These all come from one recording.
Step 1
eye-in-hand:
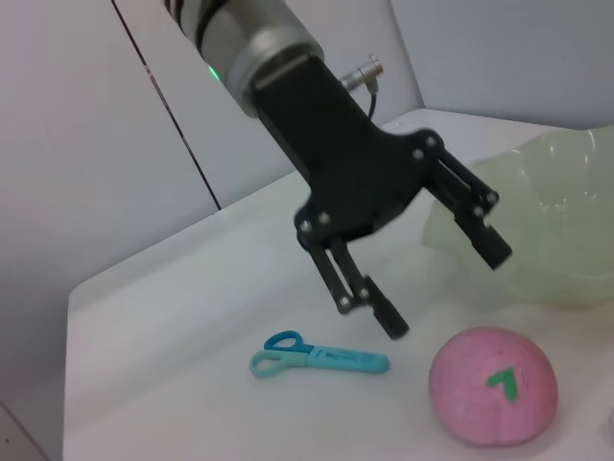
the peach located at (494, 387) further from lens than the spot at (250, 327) No.
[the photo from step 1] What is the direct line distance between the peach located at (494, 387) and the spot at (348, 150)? 14.5 centimeters.
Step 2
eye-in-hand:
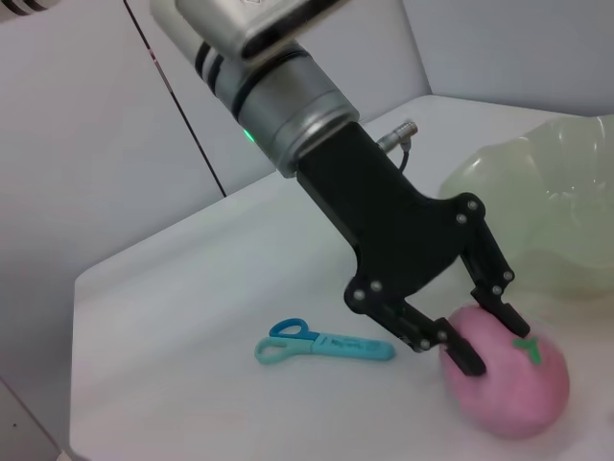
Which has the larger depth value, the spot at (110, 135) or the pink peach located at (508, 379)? The spot at (110, 135).
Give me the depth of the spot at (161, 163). 82.8 centimeters.
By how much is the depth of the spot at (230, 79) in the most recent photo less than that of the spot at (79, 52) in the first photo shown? 43.8 centimeters.
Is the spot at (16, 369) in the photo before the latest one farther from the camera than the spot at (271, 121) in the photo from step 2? Yes.
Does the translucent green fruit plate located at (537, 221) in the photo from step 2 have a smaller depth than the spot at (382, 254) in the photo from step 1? Yes.
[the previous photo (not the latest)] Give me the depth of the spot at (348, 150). 30.4 centimeters.
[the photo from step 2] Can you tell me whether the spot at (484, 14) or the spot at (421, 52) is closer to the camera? The spot at (484, 14).
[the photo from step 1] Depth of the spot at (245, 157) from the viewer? 87.4 centimeters.
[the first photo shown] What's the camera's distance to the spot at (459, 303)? 45.2 centimeters.
